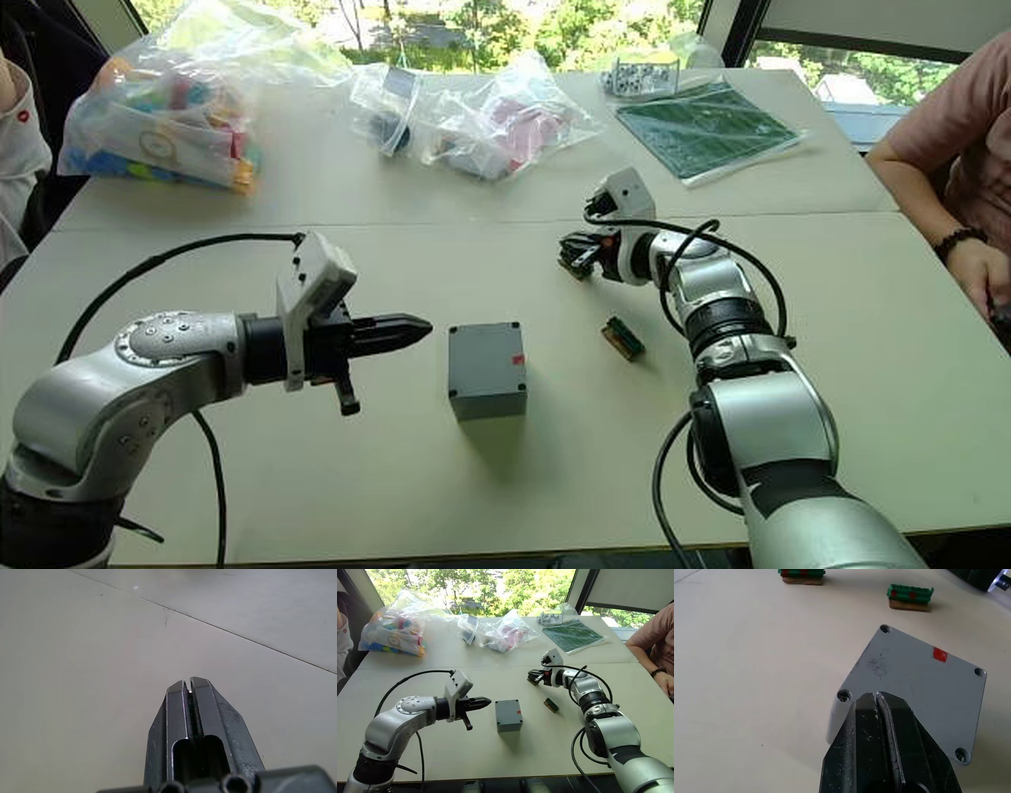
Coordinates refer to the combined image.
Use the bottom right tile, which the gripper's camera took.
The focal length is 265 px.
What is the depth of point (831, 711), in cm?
15.2
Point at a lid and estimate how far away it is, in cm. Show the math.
Location: (917, 682)
Edges: (844, 681), (980, 707)
Size in pixels = √((980 − 844)² + (707 − 681)²) = 138 px
Real size ≈ 8.2 cm
Depth = focal length × real size / size in pixels = 265 × 8.2 / 138 = 15.7 cm
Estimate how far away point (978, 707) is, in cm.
15.5
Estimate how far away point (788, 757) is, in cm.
17.7
